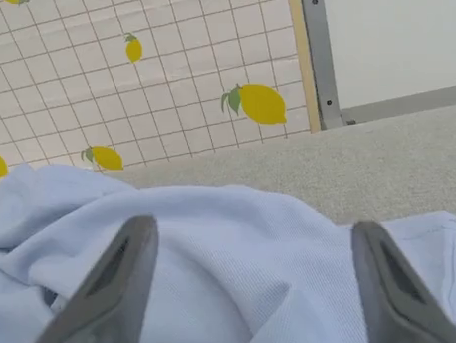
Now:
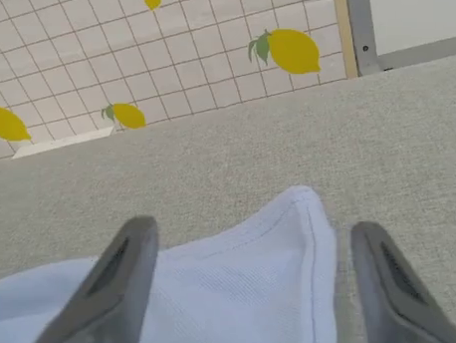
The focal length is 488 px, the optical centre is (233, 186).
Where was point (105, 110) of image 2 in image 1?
[84, 151]
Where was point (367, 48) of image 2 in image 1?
[331, 102]
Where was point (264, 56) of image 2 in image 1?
[235, 107]
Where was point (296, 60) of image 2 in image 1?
[264, 111]
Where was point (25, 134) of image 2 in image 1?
[5, 171]
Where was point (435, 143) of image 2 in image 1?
[361, 190]
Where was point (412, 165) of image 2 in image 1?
[341, 207]
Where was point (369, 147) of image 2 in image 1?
[310, 192]
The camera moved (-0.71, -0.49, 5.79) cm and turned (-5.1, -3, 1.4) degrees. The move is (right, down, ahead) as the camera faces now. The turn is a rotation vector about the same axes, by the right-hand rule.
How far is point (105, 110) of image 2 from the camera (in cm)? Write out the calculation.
Same point in image 1: (84, 151)
Lens distortion: small
Without the rotation = (84, 151) rotated by (5.1, 3, -1.4) degrees = (109, 111)
Parallax in x = 109 - 105 = 4 px, too small to triangulate
Depth by eye ≈ 93.5 cm
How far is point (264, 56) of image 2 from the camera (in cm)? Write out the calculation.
Same point in image 1: (235, 107)
Lens distortion: small
Without the rotation = (235, 107) rotated by (5.1, 3, -1.4) degrees = (258, 61)
Parallax in x = 258 - 264 = -6 px, too small to triangulate
Depth by eye ≈ 84.6 cm
